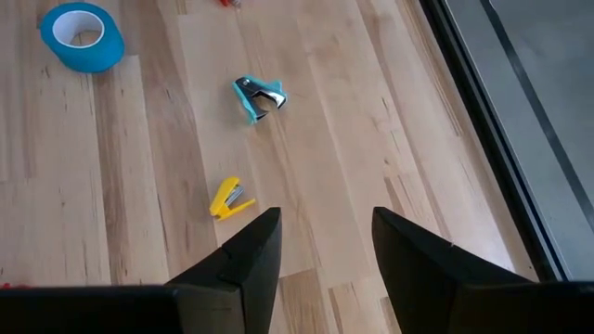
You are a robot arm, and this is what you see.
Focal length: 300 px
If the blue tape roll slid into the yellow stapler, which way would the yellow stapler get knocked from the camera's view, left or right? Answer: right
If the image were rotated 180 degrees, which side of the blue tape roll would the teal staple remover be on, left or right? Answer: left
